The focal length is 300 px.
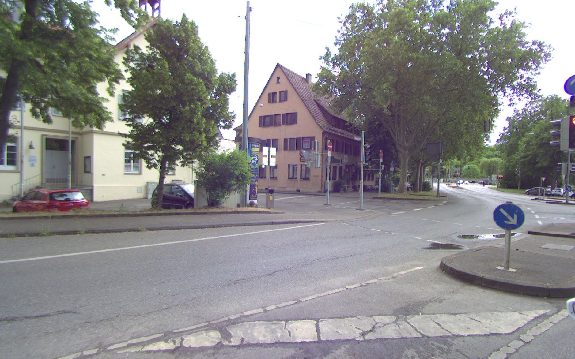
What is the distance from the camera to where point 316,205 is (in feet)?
58.1

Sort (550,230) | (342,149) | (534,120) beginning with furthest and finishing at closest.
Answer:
(534,120), (342,149), (550,230)

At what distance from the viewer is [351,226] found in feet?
32.2

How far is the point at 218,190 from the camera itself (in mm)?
11969

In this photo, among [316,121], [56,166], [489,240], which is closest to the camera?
[489,240]

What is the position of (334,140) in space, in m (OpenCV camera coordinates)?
(5.50, -4.35, 35.20)

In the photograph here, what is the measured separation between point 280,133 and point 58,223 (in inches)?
1126

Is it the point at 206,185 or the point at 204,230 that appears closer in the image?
the point at 204,230

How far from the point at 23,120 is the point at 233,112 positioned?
55.2 ft

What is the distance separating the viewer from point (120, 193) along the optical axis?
2173 centimetres

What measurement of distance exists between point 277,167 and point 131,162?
16648 millimetres

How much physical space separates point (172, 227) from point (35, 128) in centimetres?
1832

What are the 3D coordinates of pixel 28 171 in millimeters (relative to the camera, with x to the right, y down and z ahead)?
(-16901, -504, 19793)

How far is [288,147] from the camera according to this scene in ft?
113

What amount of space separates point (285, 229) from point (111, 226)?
4647 millimetres

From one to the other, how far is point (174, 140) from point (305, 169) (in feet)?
97.8

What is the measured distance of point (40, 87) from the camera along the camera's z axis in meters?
12.3

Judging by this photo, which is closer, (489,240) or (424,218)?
(489,240)

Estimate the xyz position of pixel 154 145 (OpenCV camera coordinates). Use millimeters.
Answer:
(-5301, -1319, 12072)

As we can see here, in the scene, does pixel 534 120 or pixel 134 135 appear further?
pixel 534 120

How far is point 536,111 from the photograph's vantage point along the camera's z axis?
71915 mm

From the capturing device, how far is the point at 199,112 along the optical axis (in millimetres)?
11547

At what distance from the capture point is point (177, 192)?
15.6 metres
